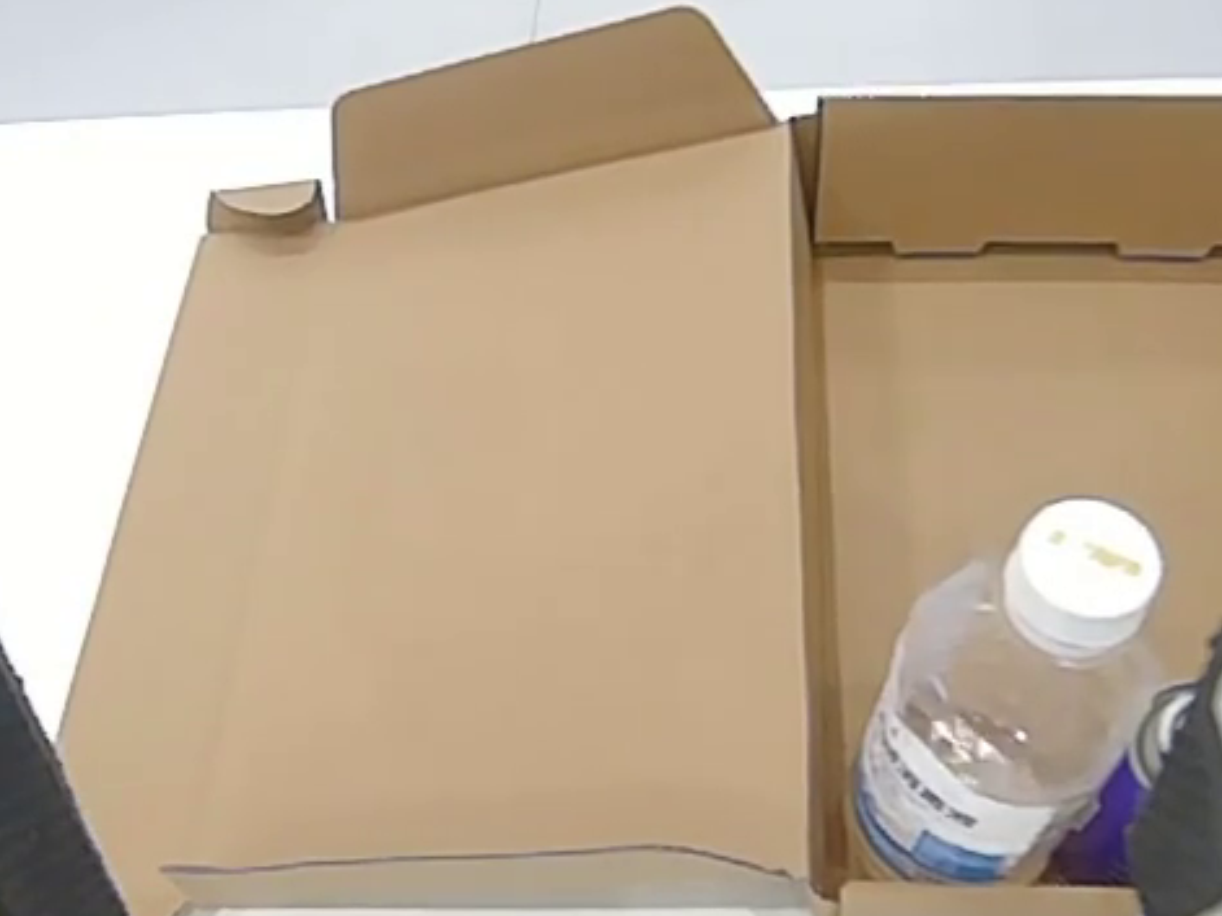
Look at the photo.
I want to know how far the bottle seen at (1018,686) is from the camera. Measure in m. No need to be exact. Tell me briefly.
Depth: 0.29 meters.
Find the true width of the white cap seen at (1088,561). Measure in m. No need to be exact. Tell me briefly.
It's about 0.03 meters across.
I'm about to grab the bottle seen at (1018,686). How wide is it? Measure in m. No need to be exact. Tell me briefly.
Just about 0.06 meters.
